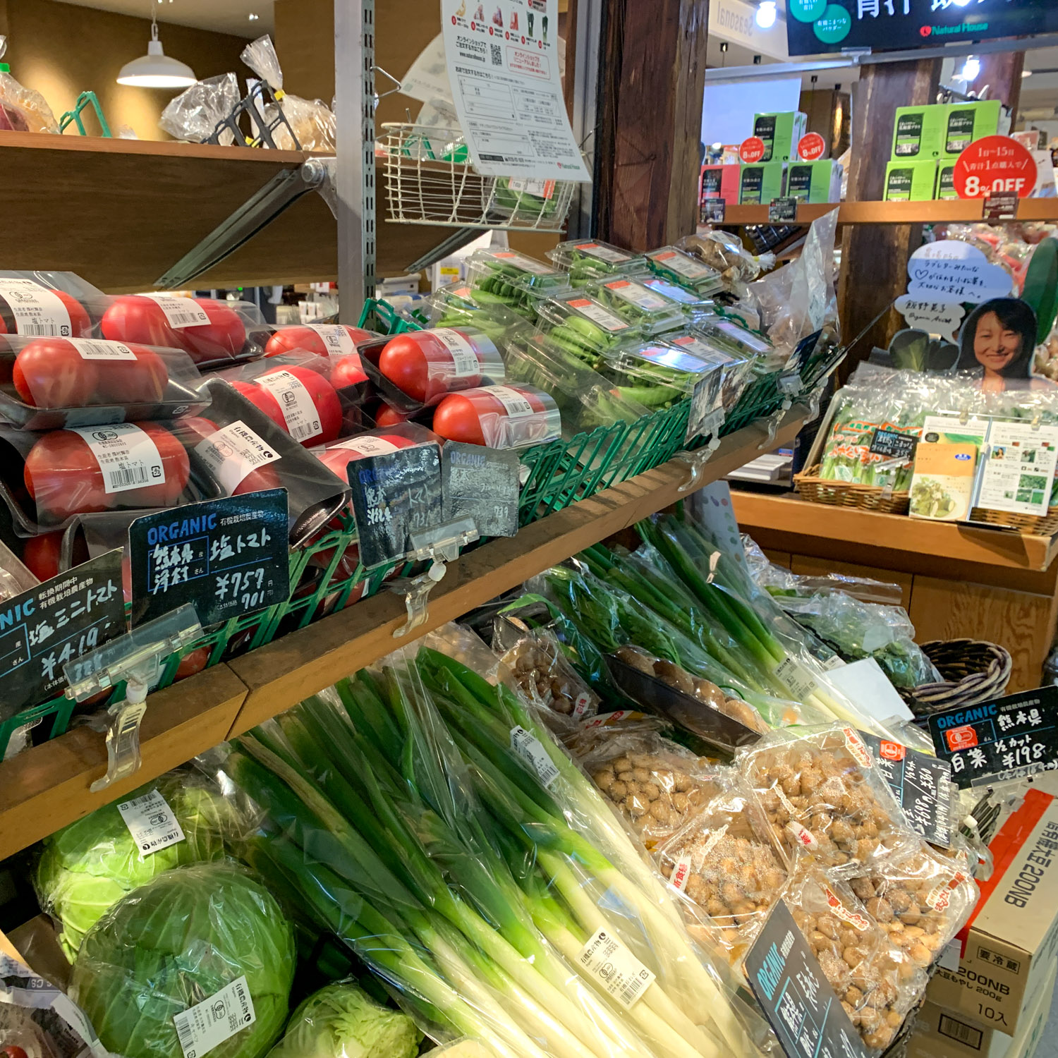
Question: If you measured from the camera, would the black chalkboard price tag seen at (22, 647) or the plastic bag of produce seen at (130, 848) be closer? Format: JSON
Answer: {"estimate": "black chalkboard price tag"}

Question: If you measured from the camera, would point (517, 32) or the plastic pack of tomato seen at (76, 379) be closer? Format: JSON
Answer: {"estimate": "plastic pack of tomato seen at (76, 379)"}

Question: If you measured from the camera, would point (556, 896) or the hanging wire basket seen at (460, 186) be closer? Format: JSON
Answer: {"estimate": "point (556, 896)"}

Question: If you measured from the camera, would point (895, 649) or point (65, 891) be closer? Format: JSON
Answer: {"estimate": "point (65, 891)"}

